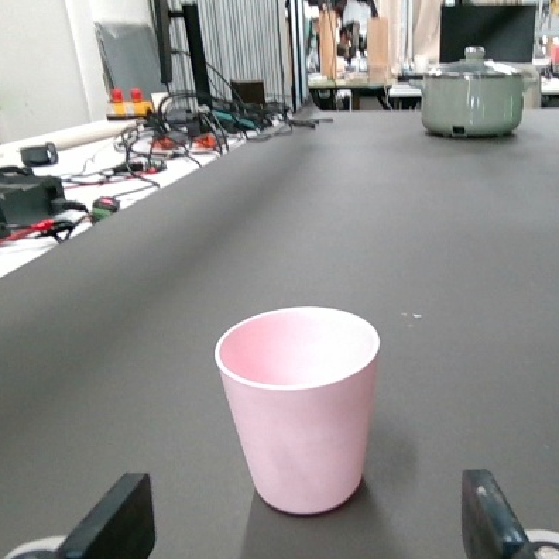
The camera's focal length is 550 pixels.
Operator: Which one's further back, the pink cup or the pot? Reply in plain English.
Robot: The pot is more distant.
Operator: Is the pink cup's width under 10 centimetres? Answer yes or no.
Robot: yes
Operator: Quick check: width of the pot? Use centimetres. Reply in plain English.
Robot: I'd put it at 23.4 centimetres.
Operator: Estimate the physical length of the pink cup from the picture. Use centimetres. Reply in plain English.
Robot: 10.2 centimetres, roughly.
